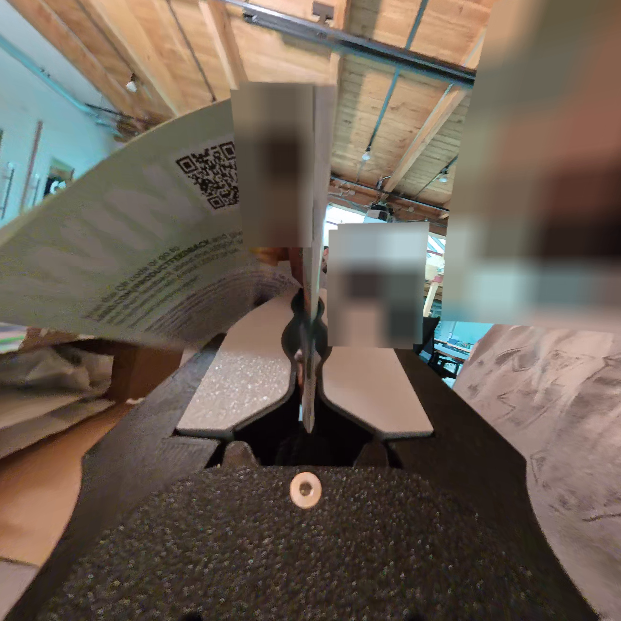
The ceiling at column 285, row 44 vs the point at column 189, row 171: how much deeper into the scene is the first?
Around 271.4 centimeters deeper.
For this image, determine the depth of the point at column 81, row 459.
Close to 23.1 centimeters.
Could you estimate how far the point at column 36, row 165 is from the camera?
The depth is 411.2 centimeters.
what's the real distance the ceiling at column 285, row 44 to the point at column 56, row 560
~401.7 centimeters
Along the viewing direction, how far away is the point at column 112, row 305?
It's 11.6 centimeters away.
